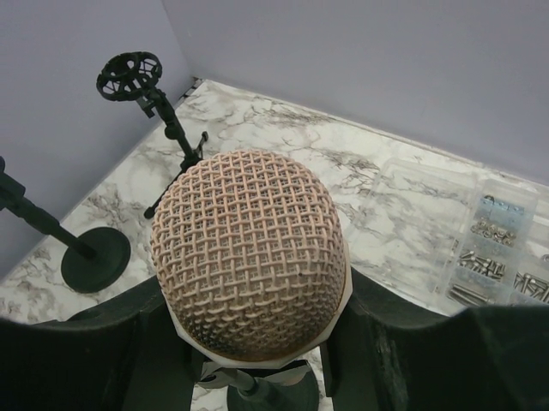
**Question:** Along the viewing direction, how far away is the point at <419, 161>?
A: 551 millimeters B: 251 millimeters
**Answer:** A

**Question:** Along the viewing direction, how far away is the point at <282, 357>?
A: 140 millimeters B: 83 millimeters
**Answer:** B

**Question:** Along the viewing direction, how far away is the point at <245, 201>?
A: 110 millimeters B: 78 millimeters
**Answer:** B

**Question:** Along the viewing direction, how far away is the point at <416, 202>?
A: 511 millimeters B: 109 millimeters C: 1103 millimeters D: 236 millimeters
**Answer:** A

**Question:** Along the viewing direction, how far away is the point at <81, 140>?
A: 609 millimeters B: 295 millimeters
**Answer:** A

